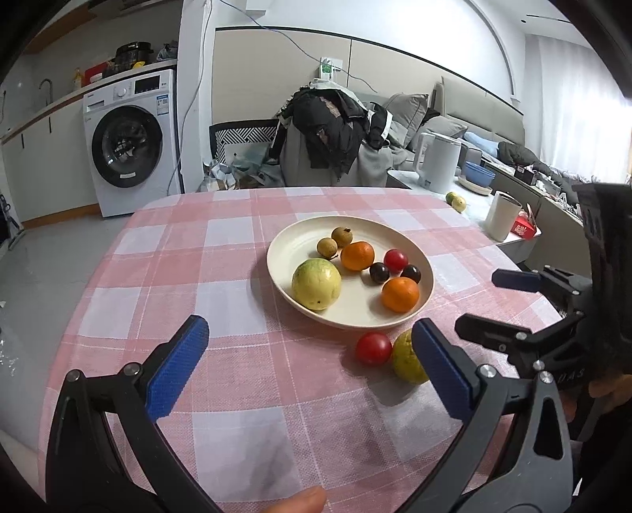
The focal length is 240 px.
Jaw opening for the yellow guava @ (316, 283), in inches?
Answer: Approx. 2 in.
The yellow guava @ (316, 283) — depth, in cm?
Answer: Approx. 26 cm.
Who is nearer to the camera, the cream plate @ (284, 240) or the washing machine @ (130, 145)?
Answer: The cream plate.
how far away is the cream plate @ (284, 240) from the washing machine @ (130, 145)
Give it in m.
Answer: Approx. 1.49 m.
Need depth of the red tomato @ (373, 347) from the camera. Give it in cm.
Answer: Approx. 22 cm.
